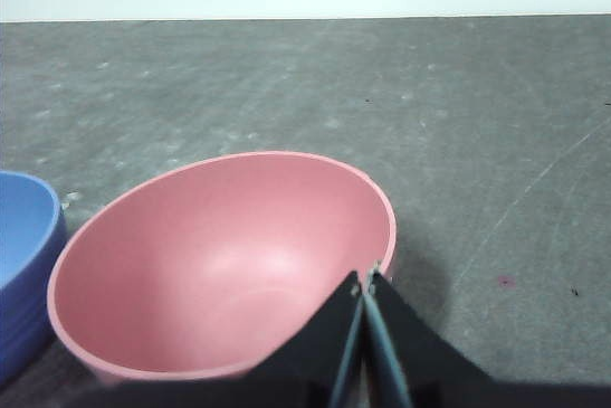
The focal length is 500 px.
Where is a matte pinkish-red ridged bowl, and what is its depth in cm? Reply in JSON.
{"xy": [216, 261], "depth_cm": 29.2}
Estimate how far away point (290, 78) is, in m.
0.572
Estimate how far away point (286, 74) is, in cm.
58.6
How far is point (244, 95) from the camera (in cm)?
54.1
